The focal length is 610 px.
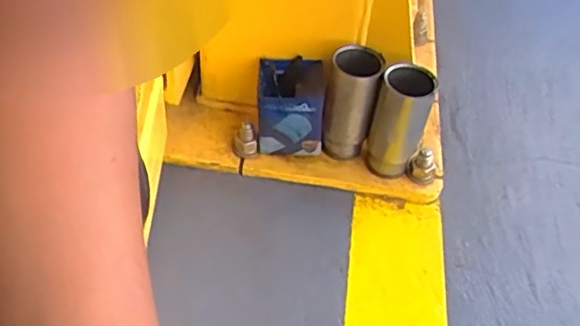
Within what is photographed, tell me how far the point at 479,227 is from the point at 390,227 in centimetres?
10.6

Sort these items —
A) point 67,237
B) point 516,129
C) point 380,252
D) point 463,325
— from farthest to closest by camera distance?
point 516,129, point 380,252, point 463,325, point 67,237

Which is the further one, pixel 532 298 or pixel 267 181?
pixel 267 181

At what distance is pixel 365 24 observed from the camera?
677mm

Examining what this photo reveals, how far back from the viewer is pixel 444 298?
2.045 feet

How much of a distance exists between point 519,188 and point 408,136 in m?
0.154

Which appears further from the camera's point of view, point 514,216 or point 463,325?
point 514,216

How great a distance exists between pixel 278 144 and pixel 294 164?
32 mm

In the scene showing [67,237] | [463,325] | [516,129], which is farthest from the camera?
[516,129]

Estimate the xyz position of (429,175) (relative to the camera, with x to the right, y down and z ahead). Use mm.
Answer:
(162, 14, 714)

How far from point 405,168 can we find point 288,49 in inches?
7.65

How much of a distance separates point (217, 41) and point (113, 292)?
529 mm

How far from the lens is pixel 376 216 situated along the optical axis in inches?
27.27

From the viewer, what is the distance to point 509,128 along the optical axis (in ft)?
2.698

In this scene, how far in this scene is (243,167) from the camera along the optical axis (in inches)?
28.33

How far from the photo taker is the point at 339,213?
2.274 feet

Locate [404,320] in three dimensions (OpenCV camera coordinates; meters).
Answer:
(0.113, 0.156, 0.606)

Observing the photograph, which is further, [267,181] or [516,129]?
[516,129]

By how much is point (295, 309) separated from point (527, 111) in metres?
0.423

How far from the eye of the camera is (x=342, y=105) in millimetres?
684

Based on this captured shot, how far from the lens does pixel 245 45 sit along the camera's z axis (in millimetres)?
750

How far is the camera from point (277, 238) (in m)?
0.666

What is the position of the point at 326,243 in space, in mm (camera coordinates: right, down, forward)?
(39, 87, 663)
